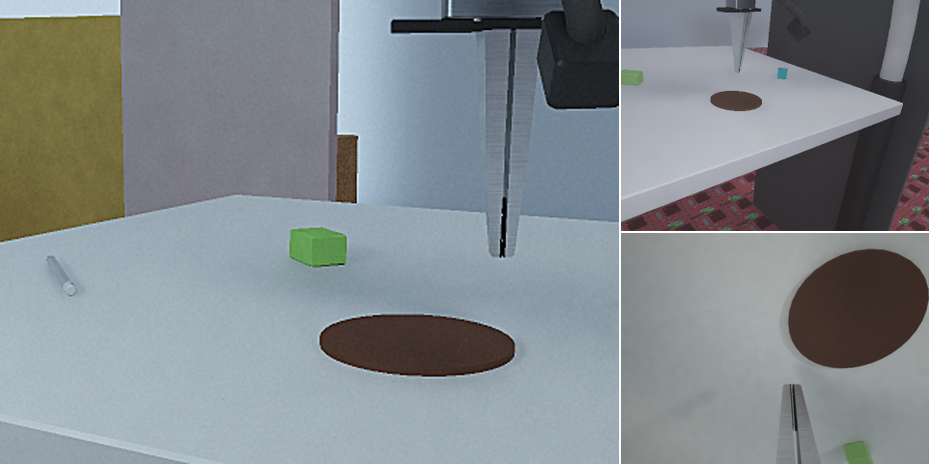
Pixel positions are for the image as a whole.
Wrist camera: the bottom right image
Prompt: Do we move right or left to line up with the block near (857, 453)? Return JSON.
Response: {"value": "right"}

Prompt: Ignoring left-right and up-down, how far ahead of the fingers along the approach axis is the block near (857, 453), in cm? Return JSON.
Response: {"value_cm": 2.6}

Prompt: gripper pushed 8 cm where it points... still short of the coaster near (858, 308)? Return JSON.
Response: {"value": false}

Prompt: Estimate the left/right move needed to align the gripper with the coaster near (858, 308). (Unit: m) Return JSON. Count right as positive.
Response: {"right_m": 0.047}

